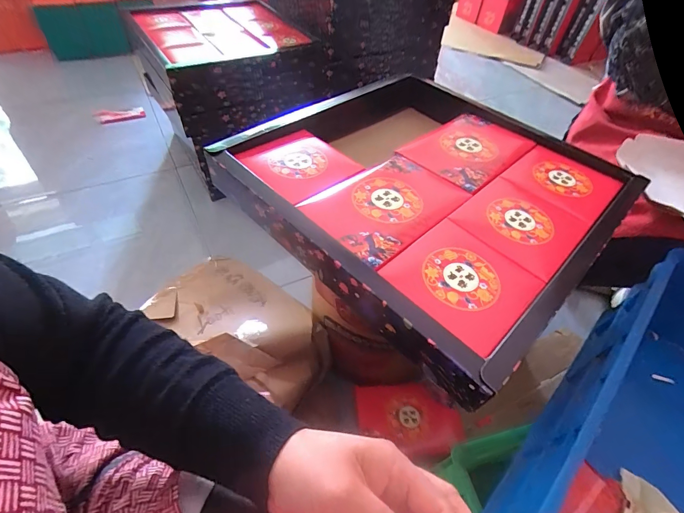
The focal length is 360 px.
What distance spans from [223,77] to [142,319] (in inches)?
31.31

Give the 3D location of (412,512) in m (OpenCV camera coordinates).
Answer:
(0.041, 0.148, 0.206)

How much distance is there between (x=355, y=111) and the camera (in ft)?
2.188

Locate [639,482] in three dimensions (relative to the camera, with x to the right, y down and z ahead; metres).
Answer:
(0.351, 0.266, 0.421)

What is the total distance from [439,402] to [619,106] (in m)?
0.696

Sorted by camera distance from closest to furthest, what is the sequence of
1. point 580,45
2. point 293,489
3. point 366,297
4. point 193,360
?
point 293,489 → point 193,360 → point 366,297 → point 580,45

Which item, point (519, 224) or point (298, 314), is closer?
point (519, 224)

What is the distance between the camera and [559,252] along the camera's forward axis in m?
0.418

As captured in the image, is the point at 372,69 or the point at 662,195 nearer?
the point at 662,195

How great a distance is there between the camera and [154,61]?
884 mm

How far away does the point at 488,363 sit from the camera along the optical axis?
29.5 centimetres

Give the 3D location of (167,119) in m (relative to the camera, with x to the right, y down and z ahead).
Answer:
(-0.659, -0.520, 1.354)

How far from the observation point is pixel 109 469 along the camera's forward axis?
12.28 inches

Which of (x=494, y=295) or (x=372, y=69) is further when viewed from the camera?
(x=372, y=69)

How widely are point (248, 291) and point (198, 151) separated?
49.6 centimetres

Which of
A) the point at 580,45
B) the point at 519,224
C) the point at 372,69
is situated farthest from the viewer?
the point at 580,45

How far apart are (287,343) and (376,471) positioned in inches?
16.49

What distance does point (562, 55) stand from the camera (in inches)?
90.43

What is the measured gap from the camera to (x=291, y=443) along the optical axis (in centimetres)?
21.7

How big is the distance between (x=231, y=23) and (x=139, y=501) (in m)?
1.347

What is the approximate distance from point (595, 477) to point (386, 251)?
13.46 inches

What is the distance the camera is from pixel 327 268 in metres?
0.382

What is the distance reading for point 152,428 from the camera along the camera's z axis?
0.846 ft
